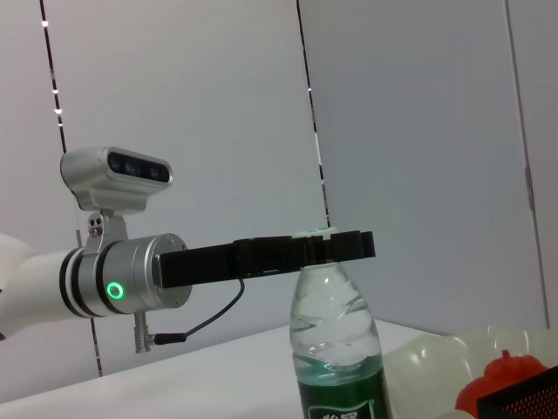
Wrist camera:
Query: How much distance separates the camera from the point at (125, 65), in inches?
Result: About 31.5in
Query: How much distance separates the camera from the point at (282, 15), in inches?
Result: About 35.6in
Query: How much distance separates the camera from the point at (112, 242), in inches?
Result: About 15.5in
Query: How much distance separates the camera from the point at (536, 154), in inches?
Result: About 22.1in
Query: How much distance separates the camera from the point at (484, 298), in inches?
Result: About 25.8in
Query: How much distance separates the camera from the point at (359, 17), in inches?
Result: About 30.7in
